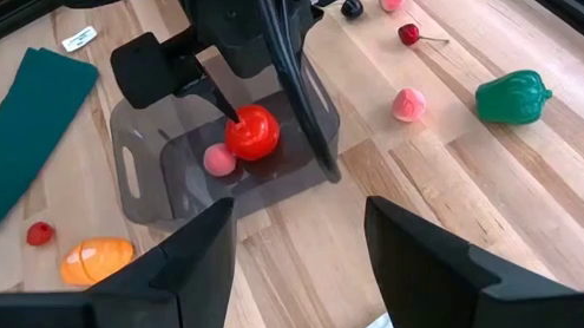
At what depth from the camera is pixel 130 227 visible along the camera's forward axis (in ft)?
1.302

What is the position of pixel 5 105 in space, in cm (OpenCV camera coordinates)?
(-39.6, -8.0, 49.8)

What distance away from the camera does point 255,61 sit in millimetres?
235

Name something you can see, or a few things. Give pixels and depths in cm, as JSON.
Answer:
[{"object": "green pepper-shaped toy", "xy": [512, 97], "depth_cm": 34.3}]

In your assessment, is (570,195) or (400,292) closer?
(400,292)

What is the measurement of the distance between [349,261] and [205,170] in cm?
17.6

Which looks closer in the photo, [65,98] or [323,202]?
[323,202]

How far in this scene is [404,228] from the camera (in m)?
0.084

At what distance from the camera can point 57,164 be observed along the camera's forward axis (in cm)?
45.2

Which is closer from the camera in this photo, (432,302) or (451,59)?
(432,302)

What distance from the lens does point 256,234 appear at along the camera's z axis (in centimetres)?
37.0

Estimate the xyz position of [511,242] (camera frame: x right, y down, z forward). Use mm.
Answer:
(180, 64, 328)

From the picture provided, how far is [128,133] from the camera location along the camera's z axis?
1.221 ft

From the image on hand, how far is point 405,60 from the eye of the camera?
423mm

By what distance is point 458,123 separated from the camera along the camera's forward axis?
0.380 meters

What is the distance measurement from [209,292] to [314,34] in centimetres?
43.1

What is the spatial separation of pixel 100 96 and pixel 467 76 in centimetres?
44.3

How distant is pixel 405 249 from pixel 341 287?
270 mm
